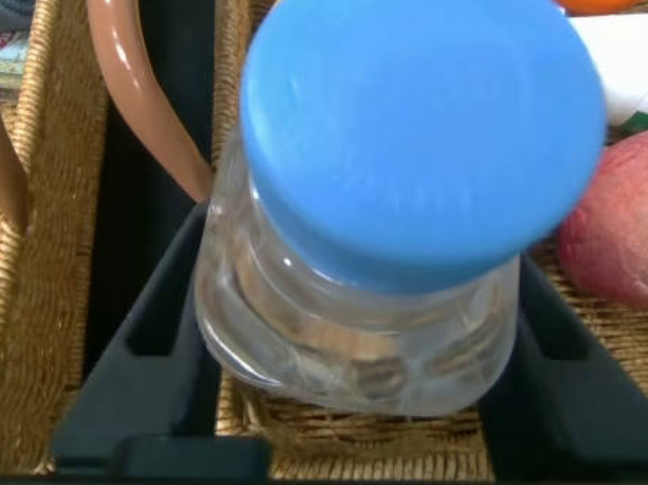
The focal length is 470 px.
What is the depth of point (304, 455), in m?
0.157
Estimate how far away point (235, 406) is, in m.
0.135
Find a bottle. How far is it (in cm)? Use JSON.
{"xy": [408, 163], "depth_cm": 5.8}
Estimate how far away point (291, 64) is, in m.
0.062
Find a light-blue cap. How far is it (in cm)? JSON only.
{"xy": [424, 98], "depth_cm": 6.0}
